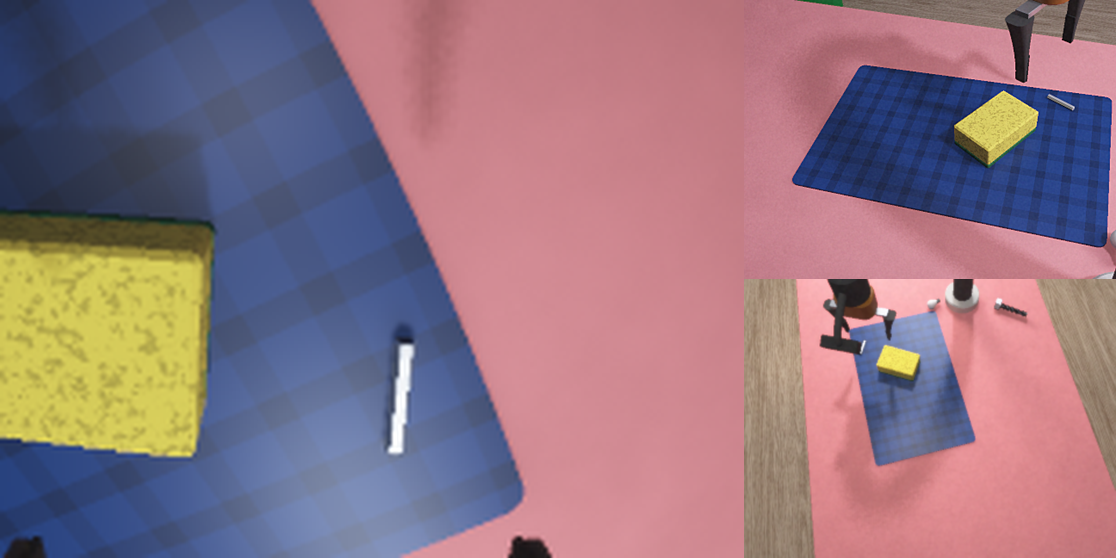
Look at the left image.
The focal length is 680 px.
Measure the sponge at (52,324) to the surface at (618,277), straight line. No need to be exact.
My estimate is 0.17 metres.
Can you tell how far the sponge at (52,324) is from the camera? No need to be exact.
It's 0.15 metres away.
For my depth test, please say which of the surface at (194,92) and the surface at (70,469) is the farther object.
The surface at (70,469) is further away.
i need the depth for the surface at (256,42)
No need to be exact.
About 0.17 metres from the camera.
